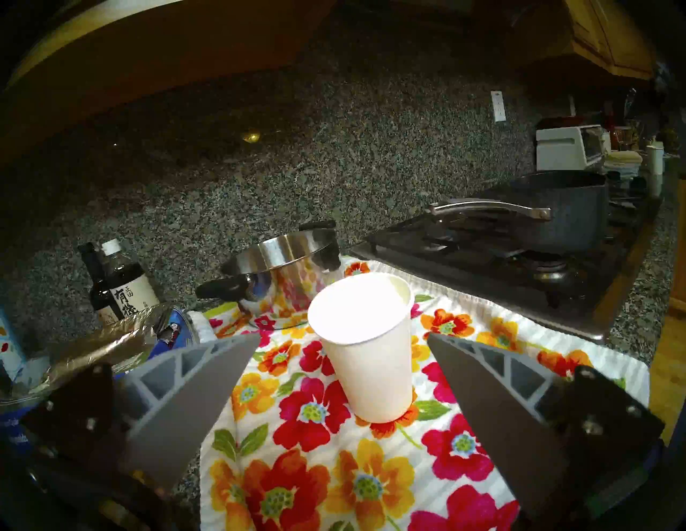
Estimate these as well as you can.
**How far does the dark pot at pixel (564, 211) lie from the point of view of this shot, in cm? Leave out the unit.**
29.8

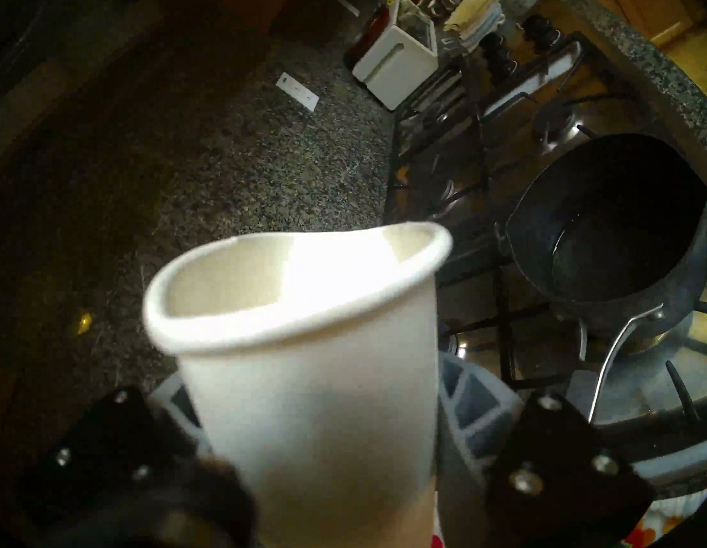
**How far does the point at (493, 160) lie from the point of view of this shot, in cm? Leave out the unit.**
47.5

